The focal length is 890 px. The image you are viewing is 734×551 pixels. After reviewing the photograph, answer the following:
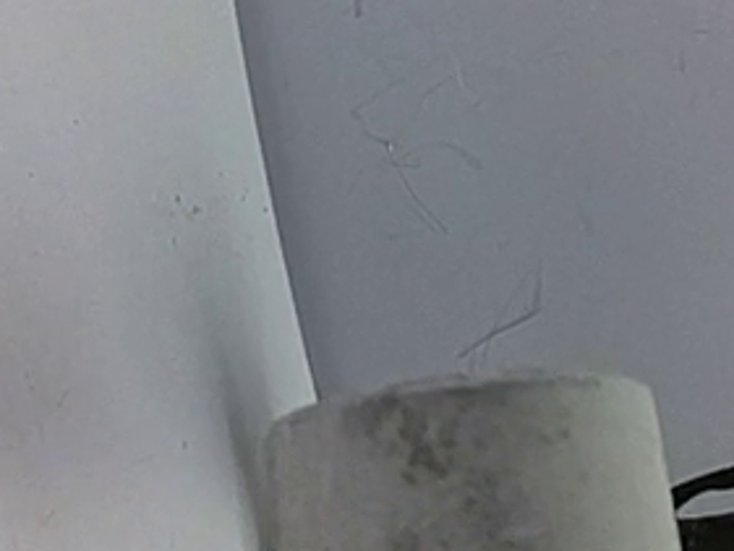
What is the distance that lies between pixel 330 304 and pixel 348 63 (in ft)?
0.744

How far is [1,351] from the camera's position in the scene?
476mm

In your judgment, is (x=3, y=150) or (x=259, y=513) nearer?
(x=3, y=150)

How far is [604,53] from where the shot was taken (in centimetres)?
72.2

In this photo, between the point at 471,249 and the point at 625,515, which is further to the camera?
the point at 471,249

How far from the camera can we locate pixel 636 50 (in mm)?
713

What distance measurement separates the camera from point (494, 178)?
2.554 ft

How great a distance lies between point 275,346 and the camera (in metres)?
0.791

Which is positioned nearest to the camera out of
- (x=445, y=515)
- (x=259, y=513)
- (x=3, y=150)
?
(x=445, y=515)

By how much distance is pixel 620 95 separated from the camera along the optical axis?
72.6 centimetres

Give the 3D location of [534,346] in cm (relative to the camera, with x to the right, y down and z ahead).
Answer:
(15.2, 6.5, 80.3)

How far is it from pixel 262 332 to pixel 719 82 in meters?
0.447

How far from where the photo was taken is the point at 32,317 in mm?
505

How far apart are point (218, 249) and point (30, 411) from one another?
258 mm

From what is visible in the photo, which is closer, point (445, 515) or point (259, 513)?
point (445, 515)

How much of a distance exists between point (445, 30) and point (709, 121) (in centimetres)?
24.5

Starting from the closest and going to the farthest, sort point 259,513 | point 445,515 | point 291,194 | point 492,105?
1. point 445,515
2. point 259,513
3. point 492,105
4. point 291,194

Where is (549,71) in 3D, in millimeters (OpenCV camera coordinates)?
(157, -176, 741)

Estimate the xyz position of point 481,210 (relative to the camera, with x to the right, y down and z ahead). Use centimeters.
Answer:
(10.3, -5.8, 78.9)

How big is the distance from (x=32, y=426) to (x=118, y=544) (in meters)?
0.104

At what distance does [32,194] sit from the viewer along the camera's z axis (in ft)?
1.696

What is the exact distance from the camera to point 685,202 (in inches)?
28.64

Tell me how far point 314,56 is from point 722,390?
48.3 centimetres
